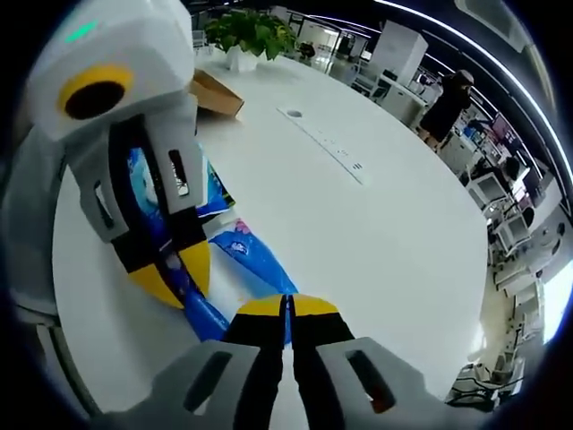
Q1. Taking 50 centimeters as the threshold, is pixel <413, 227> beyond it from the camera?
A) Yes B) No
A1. B) No

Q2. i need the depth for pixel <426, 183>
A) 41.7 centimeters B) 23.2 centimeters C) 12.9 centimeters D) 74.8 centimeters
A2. A) 41.7 centimeters

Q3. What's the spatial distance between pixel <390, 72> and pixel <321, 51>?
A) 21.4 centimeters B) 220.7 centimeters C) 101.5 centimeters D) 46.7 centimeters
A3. B) 220.7 centimeters

